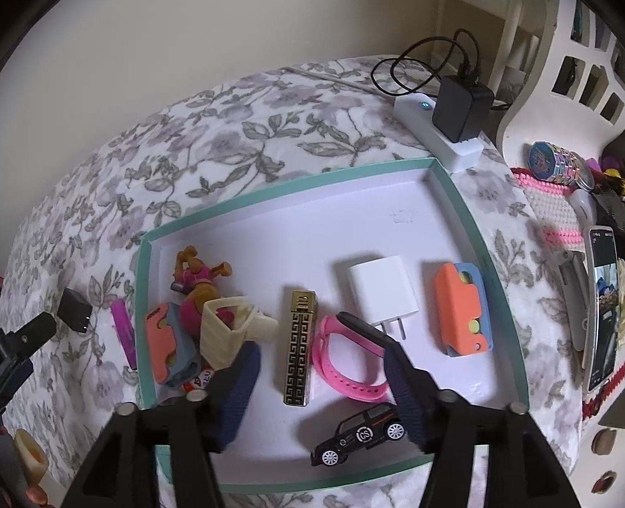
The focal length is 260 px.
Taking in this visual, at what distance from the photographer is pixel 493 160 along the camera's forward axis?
24.2 centimetres

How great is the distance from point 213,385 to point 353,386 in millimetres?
109

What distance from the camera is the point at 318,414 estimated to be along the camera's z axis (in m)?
0.160

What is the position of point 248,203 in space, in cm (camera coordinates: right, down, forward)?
(-5.7, -4.6, 22.1)

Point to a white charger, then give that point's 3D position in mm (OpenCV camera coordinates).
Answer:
(383, 291), at (48, 25, 166)

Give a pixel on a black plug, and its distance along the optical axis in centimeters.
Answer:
(459, 107), 18.1 centimeters

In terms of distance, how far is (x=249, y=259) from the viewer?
218 mm

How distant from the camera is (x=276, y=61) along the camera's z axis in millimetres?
377

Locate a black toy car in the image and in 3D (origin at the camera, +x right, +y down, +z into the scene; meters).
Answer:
[358, 434], at (0.028, 0.111, 0.127)

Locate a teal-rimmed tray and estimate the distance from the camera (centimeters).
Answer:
(501,310), 15.3 centimeters

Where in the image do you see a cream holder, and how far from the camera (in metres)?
(228, 332), 0.140 metres

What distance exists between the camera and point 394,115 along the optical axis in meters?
0.281

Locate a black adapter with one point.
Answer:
(74,310)

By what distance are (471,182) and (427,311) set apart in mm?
156

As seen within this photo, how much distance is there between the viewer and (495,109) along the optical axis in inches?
10.87

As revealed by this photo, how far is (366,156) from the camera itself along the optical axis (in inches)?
10.10

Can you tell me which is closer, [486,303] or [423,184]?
[486,303]

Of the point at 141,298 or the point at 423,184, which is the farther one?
the point at 423,184

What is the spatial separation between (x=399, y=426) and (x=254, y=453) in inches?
4.55

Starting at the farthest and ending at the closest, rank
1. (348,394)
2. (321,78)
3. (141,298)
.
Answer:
(321,78)
(141,298)
(348,394)

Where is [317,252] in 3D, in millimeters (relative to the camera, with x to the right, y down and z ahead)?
(4, -1, 213)

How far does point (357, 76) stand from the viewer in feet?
1.113

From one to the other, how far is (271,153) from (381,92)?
0.188 m
